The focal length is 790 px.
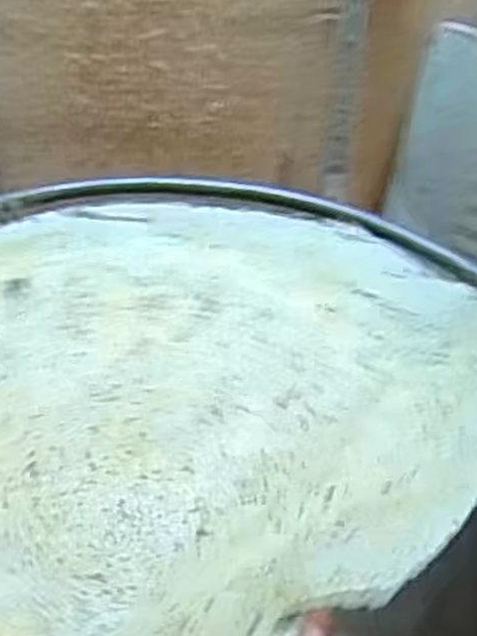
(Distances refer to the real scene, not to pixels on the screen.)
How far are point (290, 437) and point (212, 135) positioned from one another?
0.564 m

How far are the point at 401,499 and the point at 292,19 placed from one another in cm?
69.1

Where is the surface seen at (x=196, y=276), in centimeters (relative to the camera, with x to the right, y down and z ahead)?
(-4.4, -3.8, 80.2)

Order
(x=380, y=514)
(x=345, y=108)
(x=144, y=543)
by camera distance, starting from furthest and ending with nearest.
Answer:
(x=345, y=108), (x=144, y=543), (x=380, y=514)

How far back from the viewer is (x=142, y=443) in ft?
2.069

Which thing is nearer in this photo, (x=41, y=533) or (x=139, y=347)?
(x=41, y=533)

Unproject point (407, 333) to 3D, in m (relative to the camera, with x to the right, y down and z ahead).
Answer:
(0.146, 0.017, 0.725)

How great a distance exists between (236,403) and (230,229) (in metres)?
0.259

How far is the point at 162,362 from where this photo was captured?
706 millimetres

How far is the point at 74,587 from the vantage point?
1.724ft

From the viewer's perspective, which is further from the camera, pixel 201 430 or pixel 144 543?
pixel 201 430

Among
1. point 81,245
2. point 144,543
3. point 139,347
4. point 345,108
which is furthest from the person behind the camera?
point 345,108

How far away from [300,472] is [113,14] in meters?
0.640

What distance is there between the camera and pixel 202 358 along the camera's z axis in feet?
2.344

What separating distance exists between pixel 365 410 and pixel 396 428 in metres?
0.052

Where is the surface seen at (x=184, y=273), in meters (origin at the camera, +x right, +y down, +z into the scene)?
(-0.056, -0.042, 0.804)

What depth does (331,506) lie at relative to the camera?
0.520 meters

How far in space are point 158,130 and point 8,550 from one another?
2.192ft

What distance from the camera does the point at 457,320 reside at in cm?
72.0

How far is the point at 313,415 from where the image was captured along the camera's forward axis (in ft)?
2.148

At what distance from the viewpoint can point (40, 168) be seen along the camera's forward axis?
1085 millimetres

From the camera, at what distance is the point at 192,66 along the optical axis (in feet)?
3.375

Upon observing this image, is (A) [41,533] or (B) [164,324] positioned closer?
(A) [41,533]
